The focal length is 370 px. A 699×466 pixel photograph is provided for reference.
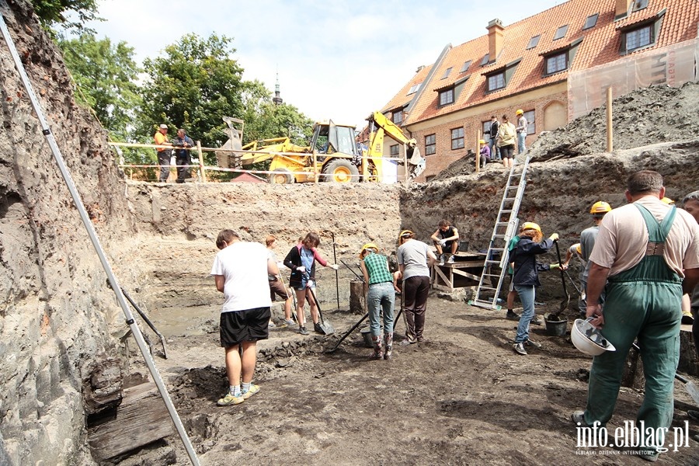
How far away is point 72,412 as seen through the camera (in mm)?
2707

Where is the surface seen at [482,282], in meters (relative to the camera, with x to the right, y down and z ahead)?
(3.31, 1.22, 9.27)

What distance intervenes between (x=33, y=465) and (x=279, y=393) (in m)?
2.44

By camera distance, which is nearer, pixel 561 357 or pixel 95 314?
pixel 95 314

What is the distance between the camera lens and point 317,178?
12625 mm

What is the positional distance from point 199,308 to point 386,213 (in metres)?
6.62

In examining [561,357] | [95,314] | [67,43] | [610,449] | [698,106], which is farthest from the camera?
[67,43]

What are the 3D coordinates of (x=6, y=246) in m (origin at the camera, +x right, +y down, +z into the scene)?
(-2.21, 0.09, 2.41)

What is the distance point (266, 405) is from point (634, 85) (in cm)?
1563

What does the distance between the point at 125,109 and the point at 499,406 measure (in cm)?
2819

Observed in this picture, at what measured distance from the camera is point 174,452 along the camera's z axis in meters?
3.11

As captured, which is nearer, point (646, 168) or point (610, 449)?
point (610, 449)

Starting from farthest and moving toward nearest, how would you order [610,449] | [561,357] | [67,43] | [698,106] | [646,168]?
[67,43]
[698,106]
[646,168]
[561,357]
[610,449]

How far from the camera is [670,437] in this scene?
9.86ft

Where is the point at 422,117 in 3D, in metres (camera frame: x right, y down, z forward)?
(5.15, -8.19, 26.50)

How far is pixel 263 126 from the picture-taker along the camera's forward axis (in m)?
27.9

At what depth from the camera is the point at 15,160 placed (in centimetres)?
266

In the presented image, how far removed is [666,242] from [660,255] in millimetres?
102

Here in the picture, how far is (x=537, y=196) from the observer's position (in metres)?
8.98

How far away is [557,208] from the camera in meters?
8.62

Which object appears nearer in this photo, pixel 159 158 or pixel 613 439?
pixel 613 439

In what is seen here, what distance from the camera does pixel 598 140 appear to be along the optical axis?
11117 millimetres

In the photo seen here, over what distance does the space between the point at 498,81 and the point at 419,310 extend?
871 inches
